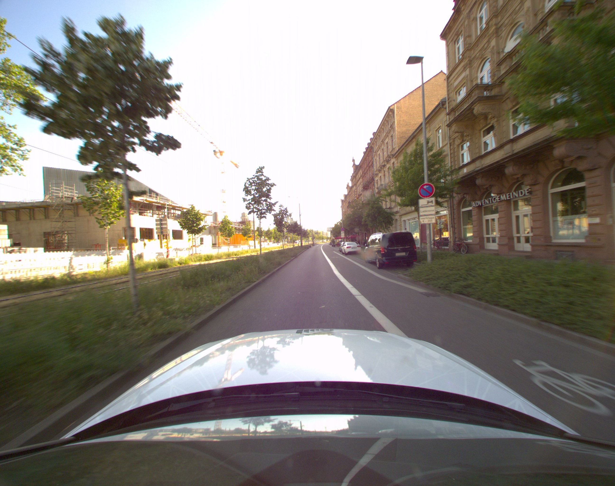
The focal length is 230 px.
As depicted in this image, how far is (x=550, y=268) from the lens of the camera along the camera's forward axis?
15.9 feet

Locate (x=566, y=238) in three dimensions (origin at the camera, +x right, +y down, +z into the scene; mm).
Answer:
(11451, -123, 10325)

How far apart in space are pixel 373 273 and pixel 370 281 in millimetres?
2295

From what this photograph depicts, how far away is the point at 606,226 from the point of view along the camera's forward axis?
876cm

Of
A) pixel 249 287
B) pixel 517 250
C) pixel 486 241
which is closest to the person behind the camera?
pixel 249 287

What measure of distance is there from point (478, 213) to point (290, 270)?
525 inches

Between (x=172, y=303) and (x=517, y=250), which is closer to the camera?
(x=172, y=303)

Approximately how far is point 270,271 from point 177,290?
453 cm

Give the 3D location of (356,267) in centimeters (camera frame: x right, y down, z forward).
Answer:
(249, 142, 1293)

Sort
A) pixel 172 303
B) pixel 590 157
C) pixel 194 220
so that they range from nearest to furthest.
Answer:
pixel 172 303 → pixel 590 157 → pixel 194 220

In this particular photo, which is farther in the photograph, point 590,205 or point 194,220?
point 194,220

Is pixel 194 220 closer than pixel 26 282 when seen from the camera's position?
No

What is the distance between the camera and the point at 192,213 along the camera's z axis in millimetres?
24475

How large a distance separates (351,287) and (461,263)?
3638 millimetres

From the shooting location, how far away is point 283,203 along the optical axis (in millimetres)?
24571

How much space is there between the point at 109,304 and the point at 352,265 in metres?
11.6

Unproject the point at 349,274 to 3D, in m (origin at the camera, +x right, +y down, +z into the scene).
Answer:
(1.66, 1.44, 10.24)

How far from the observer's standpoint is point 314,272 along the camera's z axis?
1094 cm

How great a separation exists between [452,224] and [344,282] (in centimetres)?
1444

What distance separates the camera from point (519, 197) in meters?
13.0

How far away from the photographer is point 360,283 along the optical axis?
8.00 m

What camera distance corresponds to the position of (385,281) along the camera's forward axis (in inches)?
327

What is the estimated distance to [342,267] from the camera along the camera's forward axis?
12966 mm
